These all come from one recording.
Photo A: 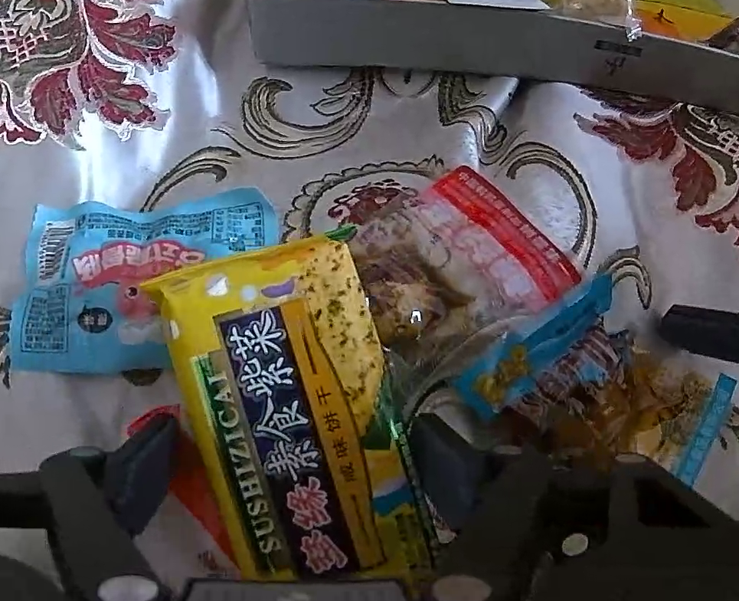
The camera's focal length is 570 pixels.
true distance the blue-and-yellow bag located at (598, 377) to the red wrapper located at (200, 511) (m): 0.129
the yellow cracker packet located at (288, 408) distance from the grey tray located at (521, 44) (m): 0.190
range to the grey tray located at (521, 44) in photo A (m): 0.228
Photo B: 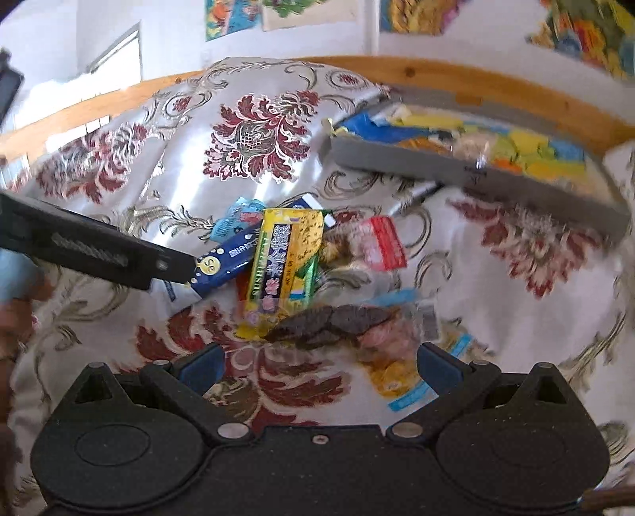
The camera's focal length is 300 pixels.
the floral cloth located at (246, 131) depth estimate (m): 0.361
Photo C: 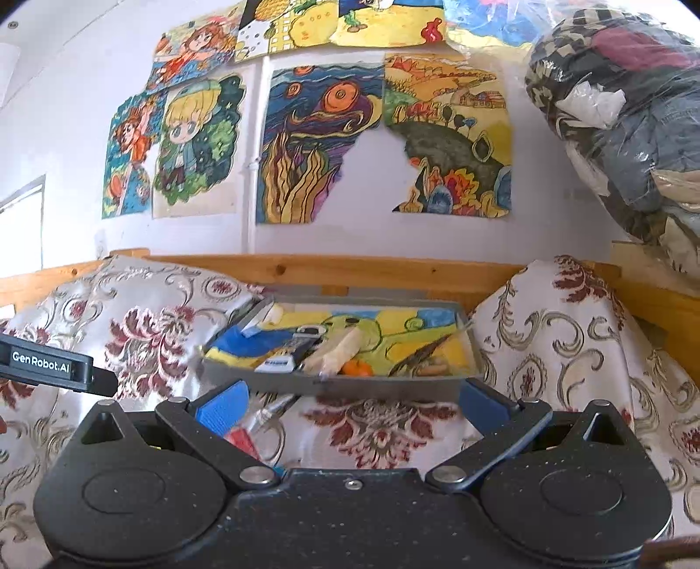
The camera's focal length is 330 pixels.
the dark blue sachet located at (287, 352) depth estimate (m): 0.405
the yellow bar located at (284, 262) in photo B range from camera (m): 0.222
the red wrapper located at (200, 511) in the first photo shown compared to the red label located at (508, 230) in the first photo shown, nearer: red wrapper
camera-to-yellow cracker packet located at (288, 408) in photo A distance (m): 0.131
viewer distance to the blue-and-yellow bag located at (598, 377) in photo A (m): 0.173
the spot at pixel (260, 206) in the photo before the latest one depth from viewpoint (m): 0.304
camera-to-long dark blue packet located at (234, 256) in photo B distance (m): 0.240
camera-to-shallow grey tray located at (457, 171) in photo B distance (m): 0.260
